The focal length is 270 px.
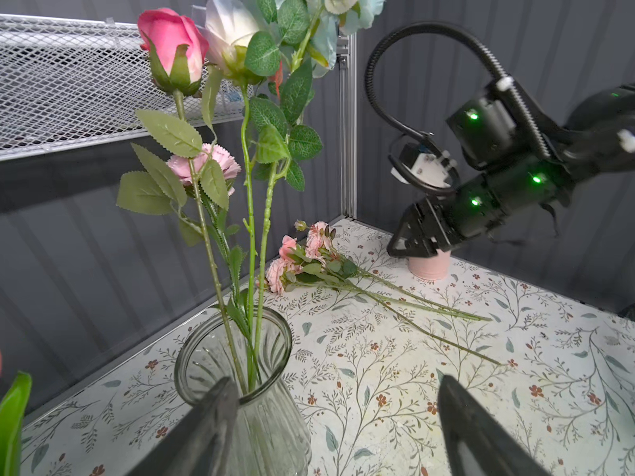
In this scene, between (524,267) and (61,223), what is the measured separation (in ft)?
3.001

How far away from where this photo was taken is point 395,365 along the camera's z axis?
442 millimetres

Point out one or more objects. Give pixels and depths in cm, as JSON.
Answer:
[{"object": "pale pink bloom", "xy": [226, 162], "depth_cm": 27.4}]

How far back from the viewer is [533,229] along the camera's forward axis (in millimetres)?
581

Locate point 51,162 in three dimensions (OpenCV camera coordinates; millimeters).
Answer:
(-360, -96, 387)

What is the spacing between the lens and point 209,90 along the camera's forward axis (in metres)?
0.263

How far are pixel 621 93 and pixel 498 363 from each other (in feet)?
1.268

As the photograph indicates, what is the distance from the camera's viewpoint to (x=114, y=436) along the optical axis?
39.6 centimetres

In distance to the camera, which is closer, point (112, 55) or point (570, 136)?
point (570, 136)

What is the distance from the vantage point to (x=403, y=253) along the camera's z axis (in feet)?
1.169

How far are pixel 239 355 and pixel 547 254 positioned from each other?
0.686 m

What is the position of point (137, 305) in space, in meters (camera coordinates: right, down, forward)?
(-0.332, 0.117, 0.519)

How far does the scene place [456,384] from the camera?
8.3cm

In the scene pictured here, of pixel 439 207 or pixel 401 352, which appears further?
pixel 401 352

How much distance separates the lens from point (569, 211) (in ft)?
1.709

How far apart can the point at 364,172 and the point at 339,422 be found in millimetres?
636

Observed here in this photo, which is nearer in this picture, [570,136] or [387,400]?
[570,136]

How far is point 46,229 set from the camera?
40.5 centimetres
